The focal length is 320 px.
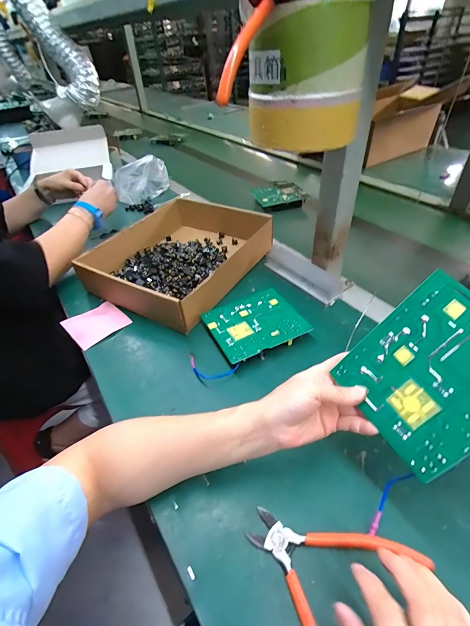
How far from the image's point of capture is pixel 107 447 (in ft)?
1.01

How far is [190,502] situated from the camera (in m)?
0.32

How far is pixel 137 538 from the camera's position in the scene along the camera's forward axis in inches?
37.77

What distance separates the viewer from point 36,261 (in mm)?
544

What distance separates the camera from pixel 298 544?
0.927ft

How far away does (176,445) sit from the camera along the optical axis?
0.30m

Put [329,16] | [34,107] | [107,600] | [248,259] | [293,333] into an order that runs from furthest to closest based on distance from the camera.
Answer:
1. [34,107]
2. [107,600]
3. [248,259]
4. [293,333]
5. [329,16]

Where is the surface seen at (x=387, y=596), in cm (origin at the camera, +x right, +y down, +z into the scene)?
(9.5, 17.7, 20.0)

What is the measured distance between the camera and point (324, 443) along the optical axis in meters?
0.35

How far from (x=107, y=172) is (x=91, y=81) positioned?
630mm

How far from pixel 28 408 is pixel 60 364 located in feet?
0.48

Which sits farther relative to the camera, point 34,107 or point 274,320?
point 34,107

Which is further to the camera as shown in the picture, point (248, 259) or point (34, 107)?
point (34, 107)

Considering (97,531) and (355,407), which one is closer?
(355,407)

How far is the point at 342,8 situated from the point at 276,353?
0.38m

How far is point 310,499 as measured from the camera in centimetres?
32.1

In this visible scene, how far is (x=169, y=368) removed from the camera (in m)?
0.45

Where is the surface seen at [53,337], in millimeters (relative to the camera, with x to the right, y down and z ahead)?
(-365, 50, 647)

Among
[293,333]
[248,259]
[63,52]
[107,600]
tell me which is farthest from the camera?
[63,52]

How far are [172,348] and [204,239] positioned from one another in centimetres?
30.0

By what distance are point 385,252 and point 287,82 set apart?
0.45 metres

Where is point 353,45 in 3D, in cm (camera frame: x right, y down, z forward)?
(11.4, -25.8, 30.9)

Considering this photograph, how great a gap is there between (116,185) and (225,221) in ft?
1.14
